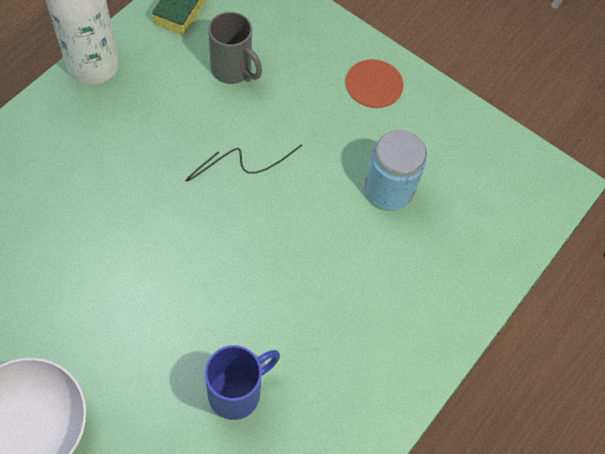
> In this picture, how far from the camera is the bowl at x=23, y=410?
109 cm.
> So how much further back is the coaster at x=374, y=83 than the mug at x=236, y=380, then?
24 cm.
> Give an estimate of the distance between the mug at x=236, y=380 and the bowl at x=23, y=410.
29 cm.
